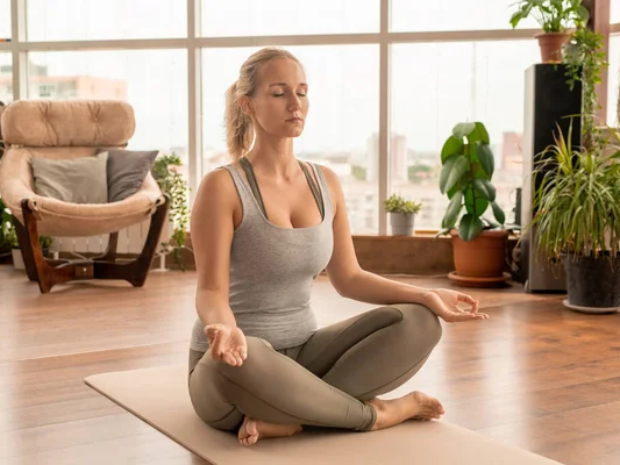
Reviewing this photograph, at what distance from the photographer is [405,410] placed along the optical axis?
2.44 metres

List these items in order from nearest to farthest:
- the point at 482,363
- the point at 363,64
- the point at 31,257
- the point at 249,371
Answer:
the point at 249,371
the point at 482,363
the point at 31,257
the point at 363,64

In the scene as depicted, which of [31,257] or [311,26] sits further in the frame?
[311,26]

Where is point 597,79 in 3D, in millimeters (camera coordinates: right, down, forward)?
(1507, -803, 4909)

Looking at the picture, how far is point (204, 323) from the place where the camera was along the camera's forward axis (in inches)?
88.0

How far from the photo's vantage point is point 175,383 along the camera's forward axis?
9.70ft

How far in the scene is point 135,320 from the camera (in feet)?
13.8

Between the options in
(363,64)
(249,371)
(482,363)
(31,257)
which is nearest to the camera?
(249,371)

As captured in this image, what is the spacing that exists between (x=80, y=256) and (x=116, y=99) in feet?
3.49

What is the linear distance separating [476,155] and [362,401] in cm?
314

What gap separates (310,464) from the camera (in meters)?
2.15

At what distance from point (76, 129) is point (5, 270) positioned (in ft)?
3.35

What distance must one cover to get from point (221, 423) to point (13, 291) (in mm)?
3004

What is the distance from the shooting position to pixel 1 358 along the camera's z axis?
3403 mm

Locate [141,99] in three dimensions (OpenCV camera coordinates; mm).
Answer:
(-1146, -905, 6302)

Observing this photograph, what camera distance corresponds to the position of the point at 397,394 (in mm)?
2886

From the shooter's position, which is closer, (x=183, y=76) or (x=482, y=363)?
(x=482, y=363)

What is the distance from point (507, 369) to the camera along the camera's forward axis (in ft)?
10.7

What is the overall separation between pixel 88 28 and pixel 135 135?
78 cm

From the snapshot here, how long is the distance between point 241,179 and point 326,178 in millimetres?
285

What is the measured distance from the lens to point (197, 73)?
6.14 meters

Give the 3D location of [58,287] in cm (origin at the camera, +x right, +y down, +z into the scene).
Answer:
(-140, 31, 516)

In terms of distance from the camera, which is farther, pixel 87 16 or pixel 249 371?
pixel 87 16
